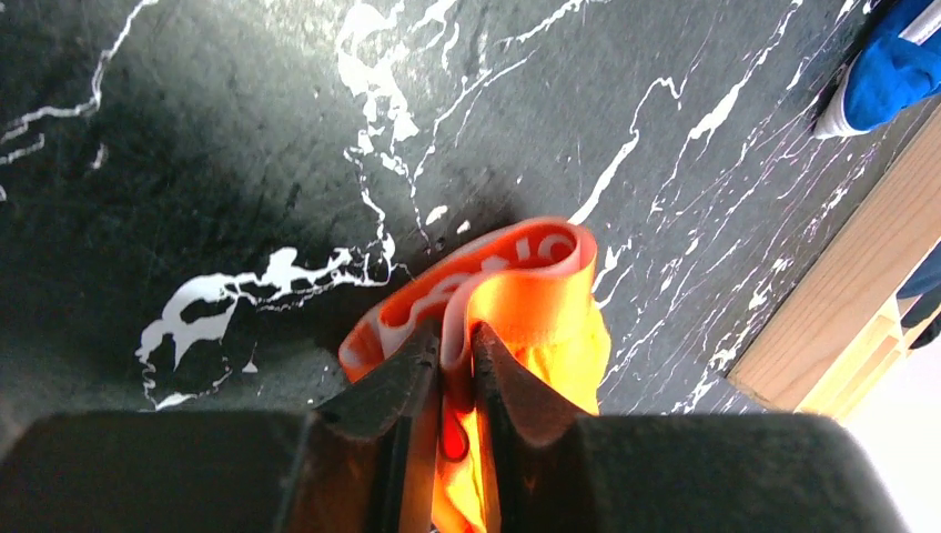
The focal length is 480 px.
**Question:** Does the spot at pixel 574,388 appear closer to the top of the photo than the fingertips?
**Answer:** No.

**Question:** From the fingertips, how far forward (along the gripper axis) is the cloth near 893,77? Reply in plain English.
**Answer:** Moving straight along its axis, the tool tip reaches the level of the cloth near 893,77 after 12cm.

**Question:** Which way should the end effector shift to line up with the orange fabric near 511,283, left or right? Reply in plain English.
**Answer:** To center on the orange fabric near 511,283, the arm must translate right.

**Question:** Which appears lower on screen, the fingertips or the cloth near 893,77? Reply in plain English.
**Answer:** The fingertips are lower in the photo.

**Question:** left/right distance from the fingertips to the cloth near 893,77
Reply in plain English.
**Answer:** The left/right displacement of the cloth near 893,77 relative to the tool tip is 20cm to the right.

